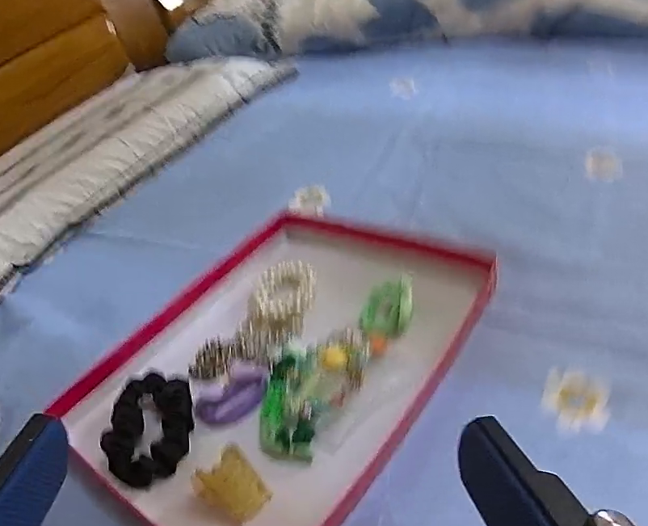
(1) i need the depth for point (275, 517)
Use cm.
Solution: 25.0 cm
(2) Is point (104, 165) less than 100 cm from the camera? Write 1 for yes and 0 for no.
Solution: 1
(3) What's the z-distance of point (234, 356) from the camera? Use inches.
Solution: 14.1 in
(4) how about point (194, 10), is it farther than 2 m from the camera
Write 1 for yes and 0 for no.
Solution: 0
